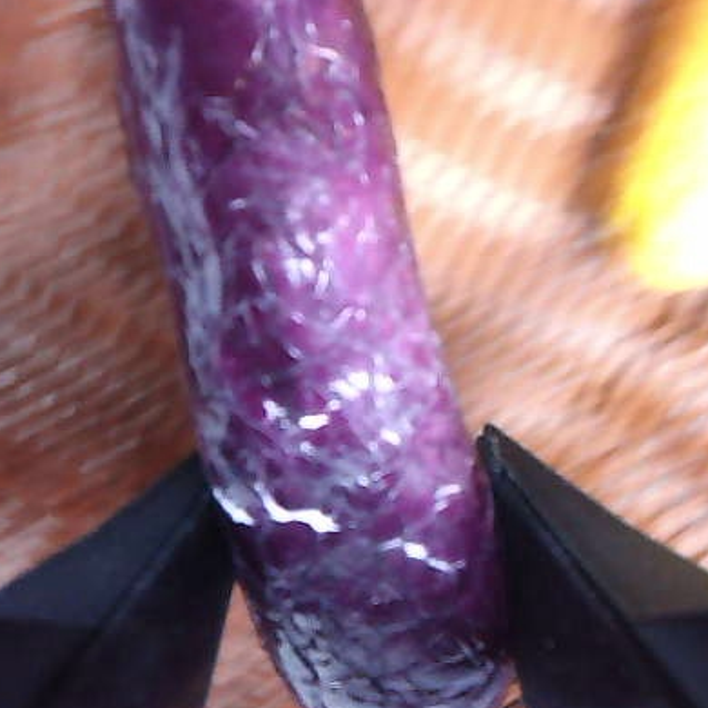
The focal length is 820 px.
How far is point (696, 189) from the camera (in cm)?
14.4
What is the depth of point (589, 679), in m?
0.089
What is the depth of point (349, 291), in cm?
9.2
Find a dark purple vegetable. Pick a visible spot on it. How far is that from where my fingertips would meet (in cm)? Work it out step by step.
Where the fingertips would meet: pixel (361, 452), depth ≈ 13.3 cm
Dark purple vegetable: pixel (334, 443), depth ≈ 9.4 cm
Ahead = object depth - fingertip depth = 9.4 - 13.3 = -3.9 cm
Right of the fingertips ≈ -0.3 cm
Down from the fingertips ≈ -0.9 cm
Straight-line distance = √(ahead² + right² + down²) = √((-3.9)² + (-0.3)² + (-0.9)²) = 4.0 cm
